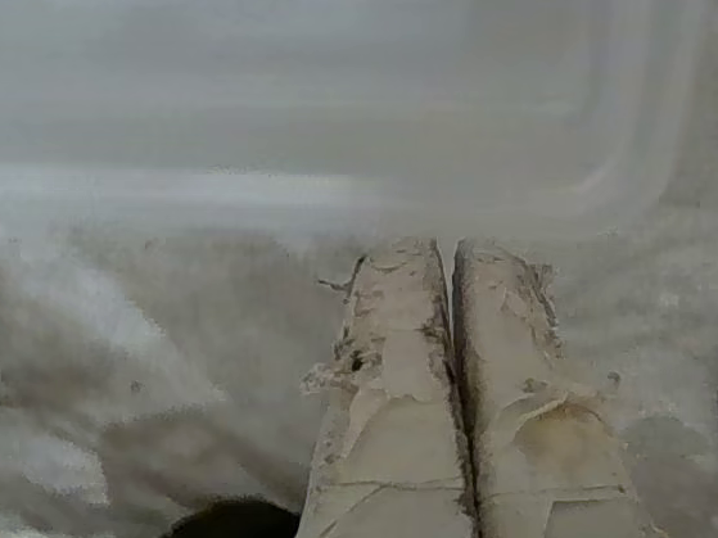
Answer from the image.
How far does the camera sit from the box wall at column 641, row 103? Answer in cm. 19.6
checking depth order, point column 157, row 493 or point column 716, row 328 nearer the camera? point column 716, row 328
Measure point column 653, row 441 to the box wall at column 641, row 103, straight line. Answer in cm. 16.8
